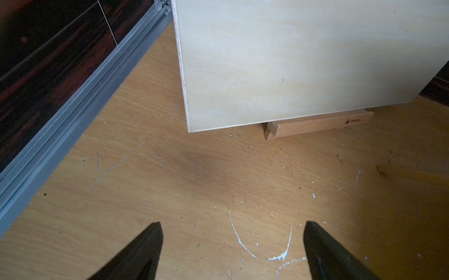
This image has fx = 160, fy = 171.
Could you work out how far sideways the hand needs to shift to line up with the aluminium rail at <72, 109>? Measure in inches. 10.8 to the left
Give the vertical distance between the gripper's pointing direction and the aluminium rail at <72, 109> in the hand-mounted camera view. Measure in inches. 0.4 up
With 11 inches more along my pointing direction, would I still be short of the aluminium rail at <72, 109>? No.
